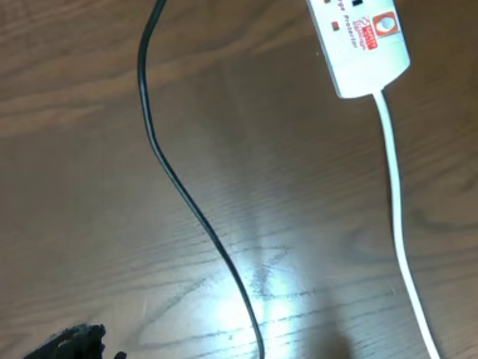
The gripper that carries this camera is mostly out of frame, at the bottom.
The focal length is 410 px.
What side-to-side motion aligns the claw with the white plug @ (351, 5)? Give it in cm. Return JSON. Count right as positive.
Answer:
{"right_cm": 4.7}
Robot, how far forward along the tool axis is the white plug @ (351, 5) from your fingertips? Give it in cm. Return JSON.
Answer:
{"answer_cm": 28.9}
